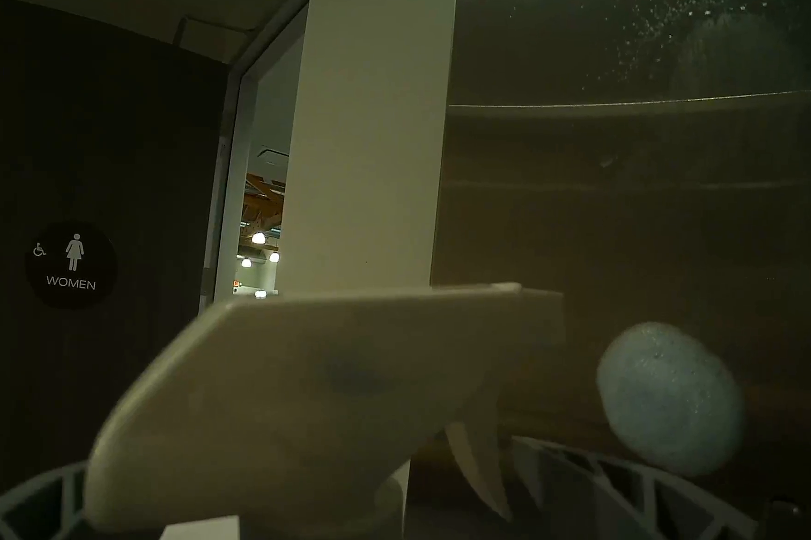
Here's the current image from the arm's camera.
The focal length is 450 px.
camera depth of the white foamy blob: 11.0 cm
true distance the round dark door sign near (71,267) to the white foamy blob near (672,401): 171.6 cm
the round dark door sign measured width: 29.5 cm
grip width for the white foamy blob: 4.2 cm
